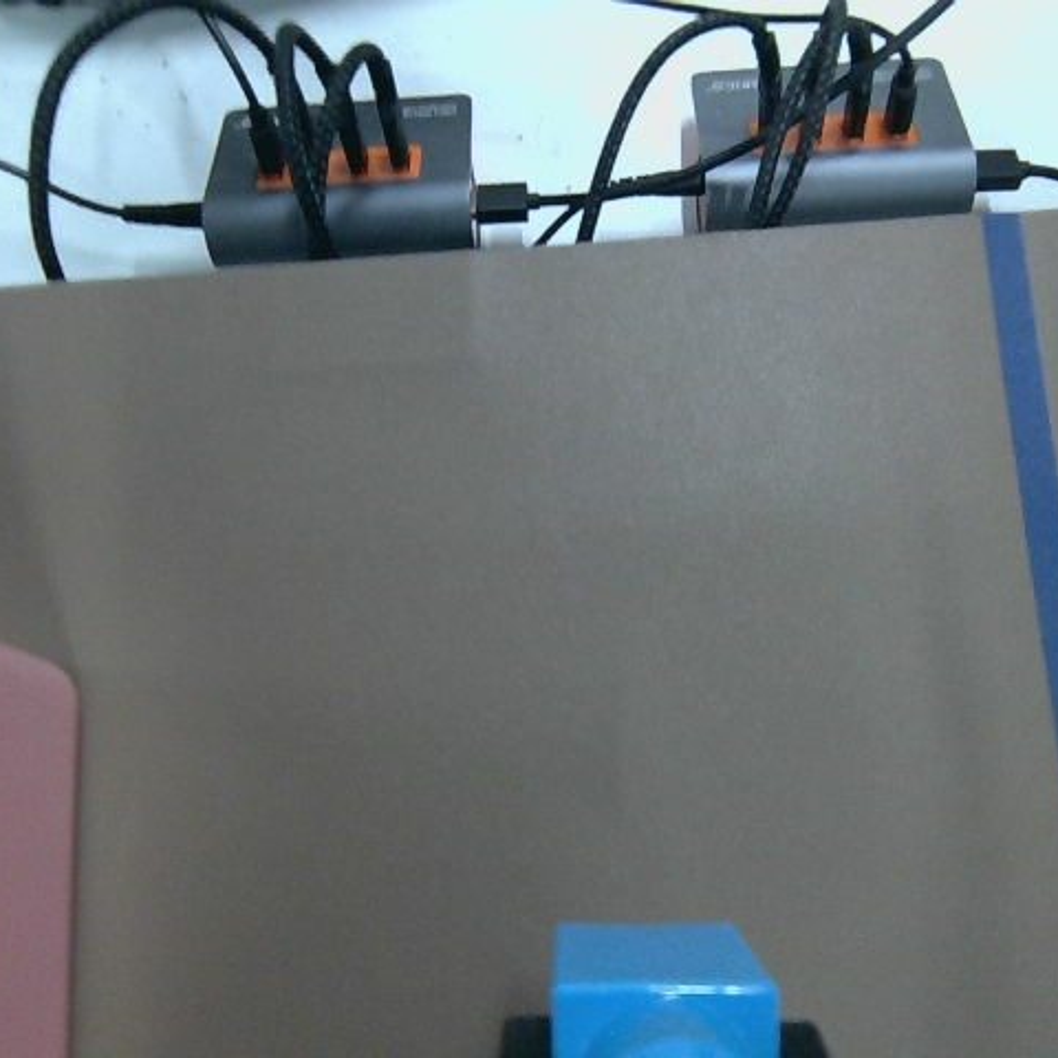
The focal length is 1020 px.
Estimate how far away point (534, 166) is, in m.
0.396
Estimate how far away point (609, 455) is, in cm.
25.8
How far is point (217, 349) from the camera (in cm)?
26.6
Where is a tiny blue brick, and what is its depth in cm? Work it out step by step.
Pixel: (642, 990)
Endpoints: (554, 990), (776, 990)
Span in the image = 776 - 554 = 222 px
True span ≈ 3.3 cm
Distance from the camera = focal length × true span / span in the image = 1020 × 3.3 / 222 = 15.2 cm
